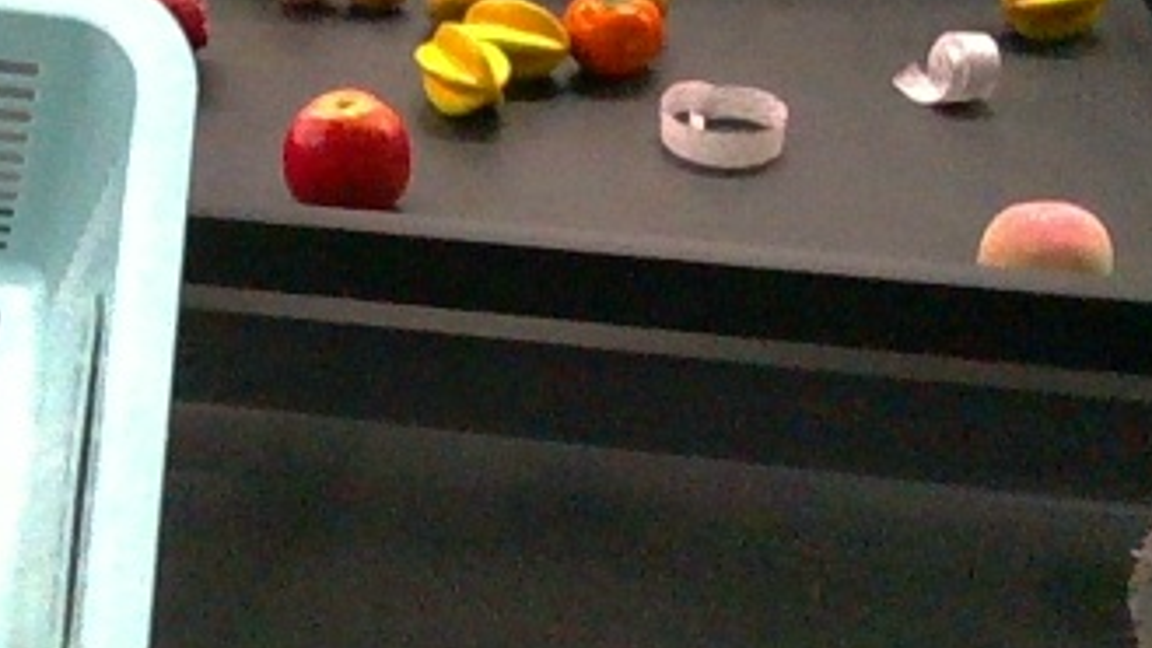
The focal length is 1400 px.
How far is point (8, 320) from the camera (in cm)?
54.2
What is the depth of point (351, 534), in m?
0.731
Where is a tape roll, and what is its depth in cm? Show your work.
Pixel: (719, 117)
Edges: (660, 127), (786, 127)
Apparent span = 786 - 660 = 126 px
True span: about 9.9 cm
Depth = focal length * true span / apparent span = 1400 * 9.9 / 126 = 110.0 cm
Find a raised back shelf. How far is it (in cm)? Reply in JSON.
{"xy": [761, 194], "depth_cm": 104.7}
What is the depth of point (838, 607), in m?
0.684
